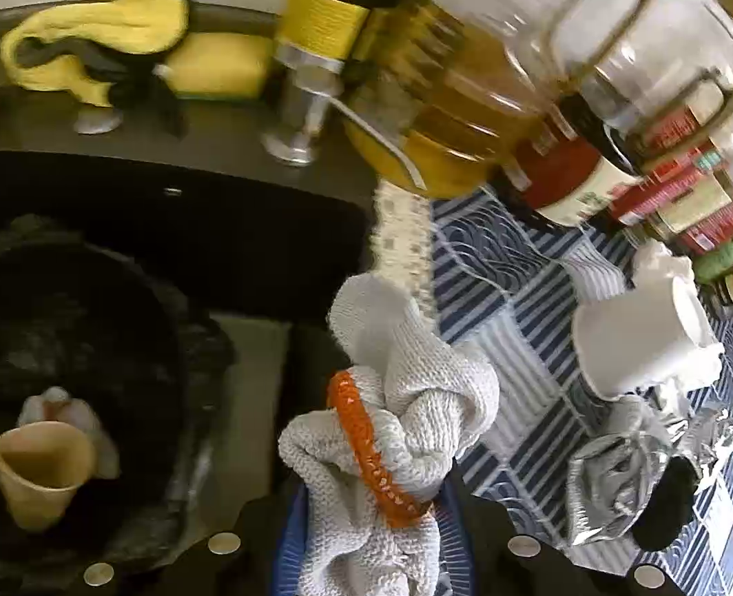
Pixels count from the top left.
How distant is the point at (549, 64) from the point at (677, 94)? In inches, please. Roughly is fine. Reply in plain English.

Approximately 4 inches.

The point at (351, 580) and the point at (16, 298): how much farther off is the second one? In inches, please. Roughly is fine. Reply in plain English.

The gap is 7 inches.

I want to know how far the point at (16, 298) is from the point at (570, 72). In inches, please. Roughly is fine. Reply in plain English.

About 17 inches.

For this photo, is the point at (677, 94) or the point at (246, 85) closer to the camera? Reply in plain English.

The point at (677, 94) is in front.

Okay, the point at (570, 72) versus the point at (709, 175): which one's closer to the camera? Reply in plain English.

The point at (570, 72).

